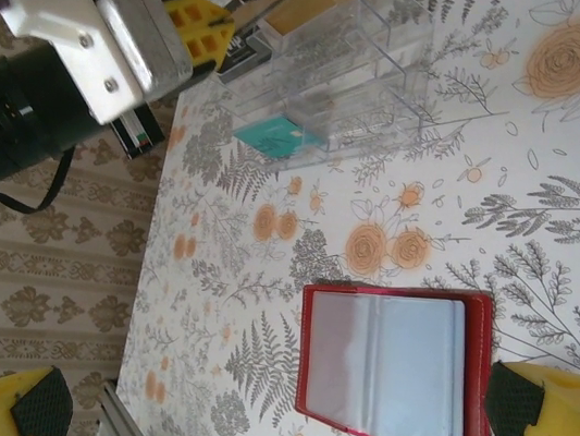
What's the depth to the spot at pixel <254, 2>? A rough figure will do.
33 centimetres

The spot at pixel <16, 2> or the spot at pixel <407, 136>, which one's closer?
The spot at pixel <16, 2>

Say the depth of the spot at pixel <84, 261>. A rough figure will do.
73 centimetres

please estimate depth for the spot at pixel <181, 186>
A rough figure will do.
66 centimetres

